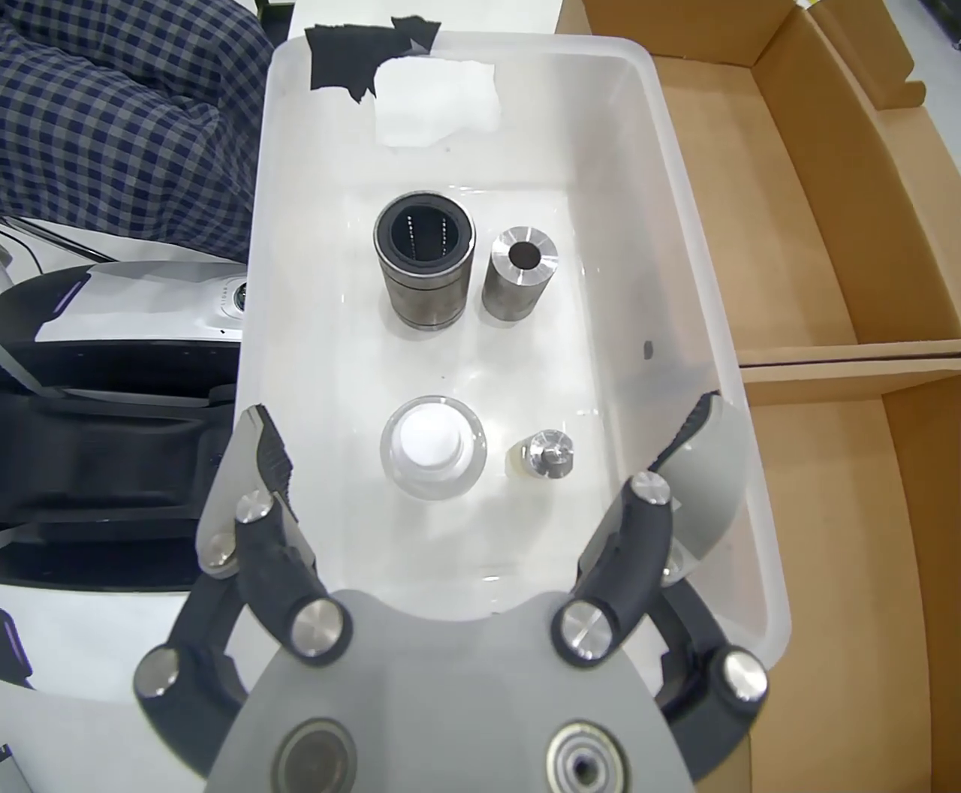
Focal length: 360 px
Give me the width of the smaller steel bushing, please. Reply in plain English. 0.035 m, roughly.
Longest visible extent of the smaller steel bushing? Reply in plain English. Roughly 0.060 m at its longest.
how far away is the little silver stud at (549, 454) from the white paper label at (434, 101)
Reply in plain English. I'd say 0.211 m.
